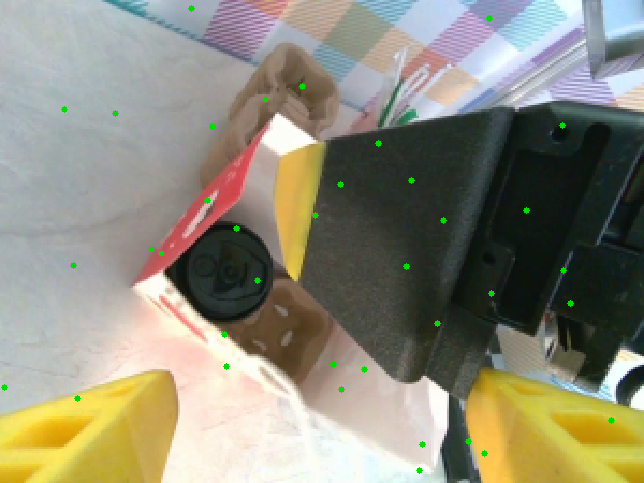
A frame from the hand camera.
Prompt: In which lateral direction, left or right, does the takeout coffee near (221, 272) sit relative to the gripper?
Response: left

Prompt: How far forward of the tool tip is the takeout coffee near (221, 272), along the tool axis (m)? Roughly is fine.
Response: 0.21 metres

